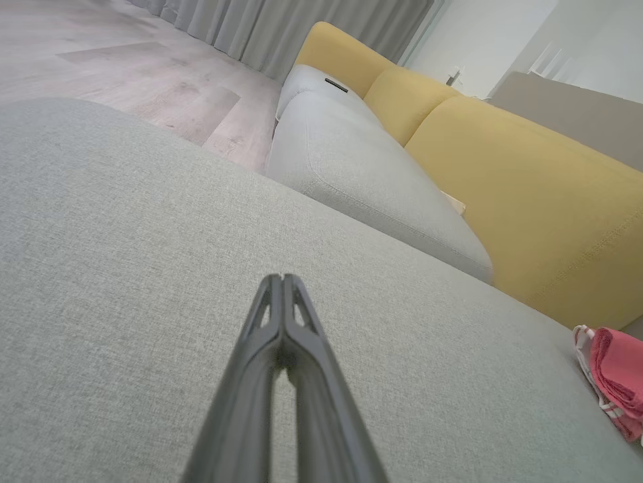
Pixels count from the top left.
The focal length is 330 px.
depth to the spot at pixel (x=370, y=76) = 267 centimeters
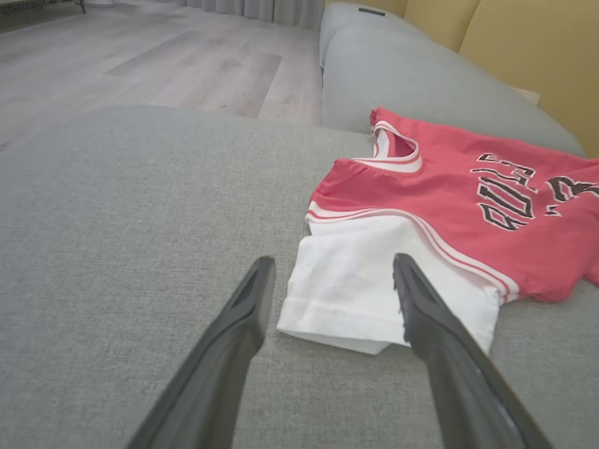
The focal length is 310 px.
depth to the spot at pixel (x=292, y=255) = 20 centimeters
